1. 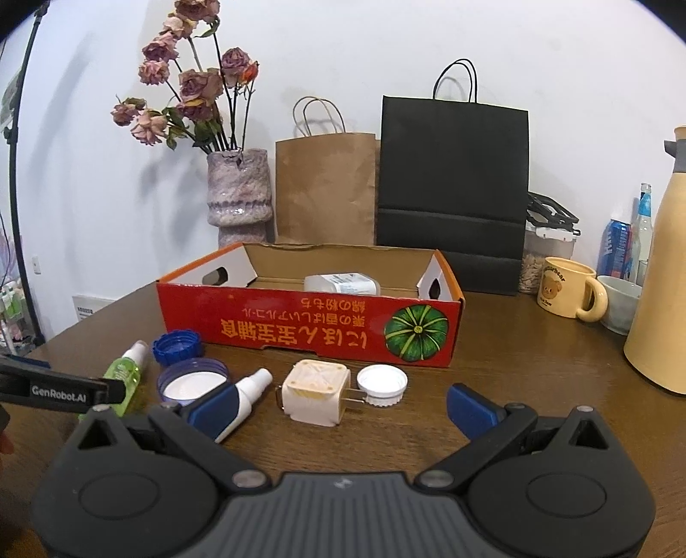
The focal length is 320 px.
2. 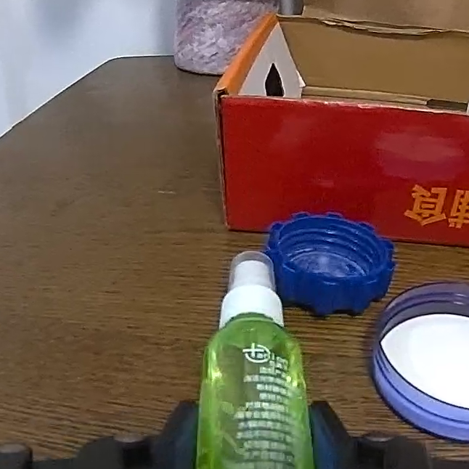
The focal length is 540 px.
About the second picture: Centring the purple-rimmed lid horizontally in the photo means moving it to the left.
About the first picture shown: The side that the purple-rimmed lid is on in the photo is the left.
